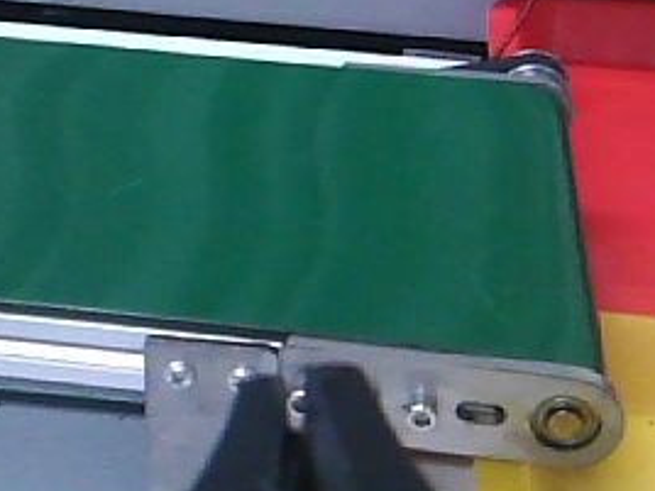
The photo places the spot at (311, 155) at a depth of 36.4 centimeters.
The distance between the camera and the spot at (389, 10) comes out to 58.7 centimeters.
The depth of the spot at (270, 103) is 39.1 centimeters.
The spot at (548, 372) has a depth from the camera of 28.6 centimeters.
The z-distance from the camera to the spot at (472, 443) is 29.6 centimeters.
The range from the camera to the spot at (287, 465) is 9.5 centimeters.
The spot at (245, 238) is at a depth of 32.6 centimeters.
